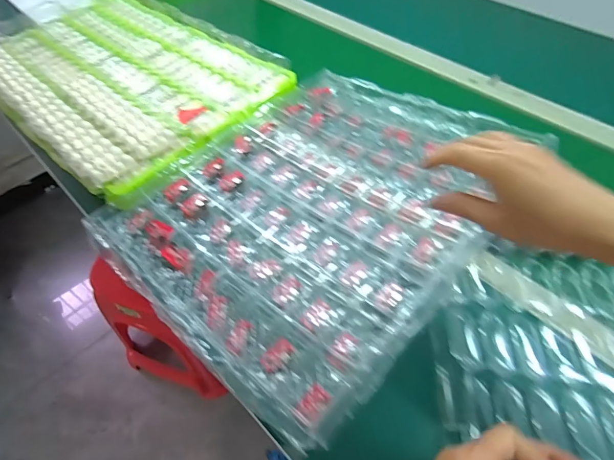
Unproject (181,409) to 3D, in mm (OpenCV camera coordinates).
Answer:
(-373, 535, 982)

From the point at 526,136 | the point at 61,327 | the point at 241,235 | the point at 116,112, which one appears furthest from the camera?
the point at 61,327

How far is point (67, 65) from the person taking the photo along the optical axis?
0.699 meters

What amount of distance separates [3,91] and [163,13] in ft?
1.237

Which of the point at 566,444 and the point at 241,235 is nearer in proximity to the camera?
the point at 566,444

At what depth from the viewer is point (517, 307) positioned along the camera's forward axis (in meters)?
0.424

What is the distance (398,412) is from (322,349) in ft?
0.304

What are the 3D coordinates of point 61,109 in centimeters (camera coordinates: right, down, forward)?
(-40.6, -19.9, 56.2)

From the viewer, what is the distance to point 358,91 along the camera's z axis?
2.072ft

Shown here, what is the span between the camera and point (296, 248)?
1.467 feet

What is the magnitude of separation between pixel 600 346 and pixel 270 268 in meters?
0.362

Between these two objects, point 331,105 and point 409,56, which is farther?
point 409,56

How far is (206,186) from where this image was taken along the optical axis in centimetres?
48.9

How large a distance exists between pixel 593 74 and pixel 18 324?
1.824 meters

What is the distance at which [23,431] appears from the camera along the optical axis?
92.8cm

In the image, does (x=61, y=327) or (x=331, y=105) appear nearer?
(x=331, y=105)

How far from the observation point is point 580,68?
2.967 feet

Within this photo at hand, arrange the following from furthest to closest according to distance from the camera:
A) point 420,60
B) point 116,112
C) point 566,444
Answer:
point 420,60 → point 116,112 → point 566,444

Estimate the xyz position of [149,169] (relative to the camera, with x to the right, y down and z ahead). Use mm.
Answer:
(-230, -87, 502)

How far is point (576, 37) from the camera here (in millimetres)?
883

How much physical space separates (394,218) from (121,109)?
474 mm

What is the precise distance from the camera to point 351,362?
32.9 cm

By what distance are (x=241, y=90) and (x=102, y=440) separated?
1.001 m
